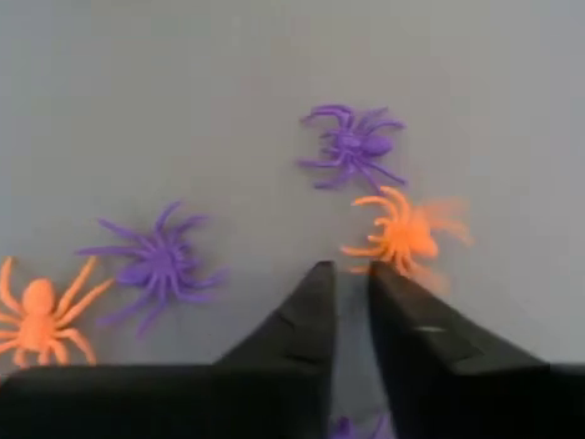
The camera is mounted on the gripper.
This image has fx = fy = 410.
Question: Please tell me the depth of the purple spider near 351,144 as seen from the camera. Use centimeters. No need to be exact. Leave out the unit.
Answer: 11

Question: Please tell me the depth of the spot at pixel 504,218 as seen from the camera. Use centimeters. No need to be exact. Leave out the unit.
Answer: 12

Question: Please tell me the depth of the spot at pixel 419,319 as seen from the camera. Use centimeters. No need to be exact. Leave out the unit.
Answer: 7

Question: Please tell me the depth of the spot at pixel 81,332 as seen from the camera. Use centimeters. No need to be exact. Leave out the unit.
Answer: 10

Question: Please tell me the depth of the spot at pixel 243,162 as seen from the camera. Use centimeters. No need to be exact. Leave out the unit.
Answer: 11

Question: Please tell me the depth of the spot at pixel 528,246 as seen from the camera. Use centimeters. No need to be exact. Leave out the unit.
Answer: 12

